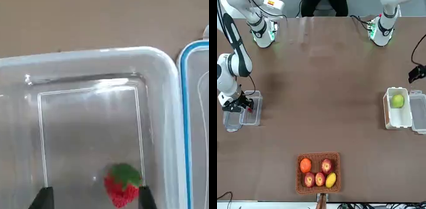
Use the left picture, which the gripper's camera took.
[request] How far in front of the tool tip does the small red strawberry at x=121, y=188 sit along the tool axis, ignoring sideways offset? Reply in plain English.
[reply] The small red strawberry at x=121, y=188: 1.7 in.
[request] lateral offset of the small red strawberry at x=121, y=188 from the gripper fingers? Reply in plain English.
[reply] From here, 0.7 in right.
